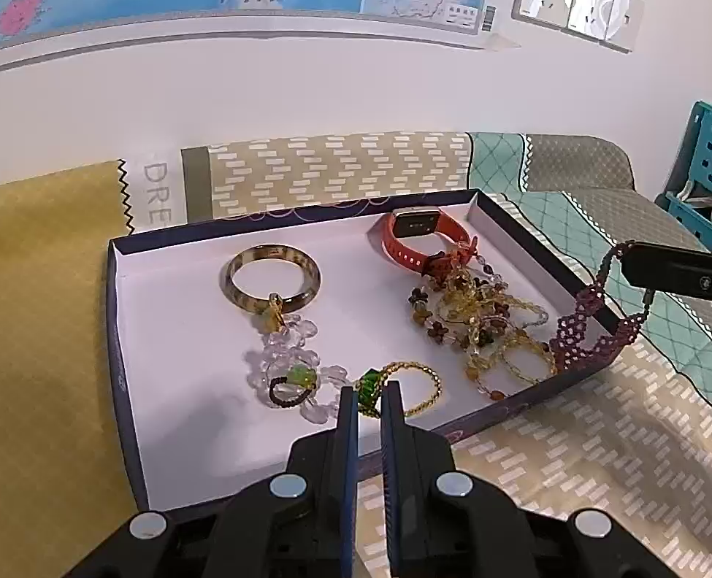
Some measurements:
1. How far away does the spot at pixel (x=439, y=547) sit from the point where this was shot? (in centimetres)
About 6.7 cm
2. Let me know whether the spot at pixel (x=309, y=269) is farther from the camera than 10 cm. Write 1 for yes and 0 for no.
1
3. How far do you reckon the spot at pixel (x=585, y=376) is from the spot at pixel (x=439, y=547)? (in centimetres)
About 23.0 cm
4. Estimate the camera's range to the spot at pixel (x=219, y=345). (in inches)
About 9.6 in
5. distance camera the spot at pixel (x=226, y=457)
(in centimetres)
About 19.4 cm
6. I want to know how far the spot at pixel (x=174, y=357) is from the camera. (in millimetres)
About 233 mm
